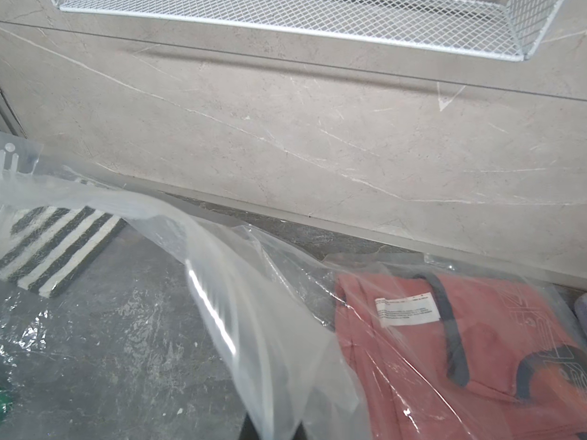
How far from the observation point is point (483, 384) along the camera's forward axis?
35.7cm

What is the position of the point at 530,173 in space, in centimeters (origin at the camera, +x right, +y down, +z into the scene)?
(29.6, -5.4, 40.9)

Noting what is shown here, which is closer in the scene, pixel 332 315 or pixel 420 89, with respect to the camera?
pixel 420 89

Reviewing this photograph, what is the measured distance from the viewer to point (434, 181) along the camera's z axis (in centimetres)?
44.9

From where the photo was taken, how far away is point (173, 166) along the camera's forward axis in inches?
21.92

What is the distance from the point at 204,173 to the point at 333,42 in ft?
0.959

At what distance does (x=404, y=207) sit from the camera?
0.489 m

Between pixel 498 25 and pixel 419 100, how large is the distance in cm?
12.0

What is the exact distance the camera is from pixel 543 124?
1.214 ft

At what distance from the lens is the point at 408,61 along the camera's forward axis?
364 millimetres

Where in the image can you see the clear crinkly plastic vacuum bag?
(87, 334)

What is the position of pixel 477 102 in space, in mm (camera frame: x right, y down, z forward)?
(210, -125, 373)

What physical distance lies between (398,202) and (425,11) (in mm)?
254

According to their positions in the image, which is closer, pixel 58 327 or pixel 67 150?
pixel 58 327

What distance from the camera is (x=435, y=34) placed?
9.99 inches

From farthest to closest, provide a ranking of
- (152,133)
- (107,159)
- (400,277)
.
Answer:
(107,159) > (152,133) > (400,277)

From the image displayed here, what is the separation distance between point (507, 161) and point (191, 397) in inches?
17.96

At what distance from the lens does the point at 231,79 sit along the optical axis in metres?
0.427
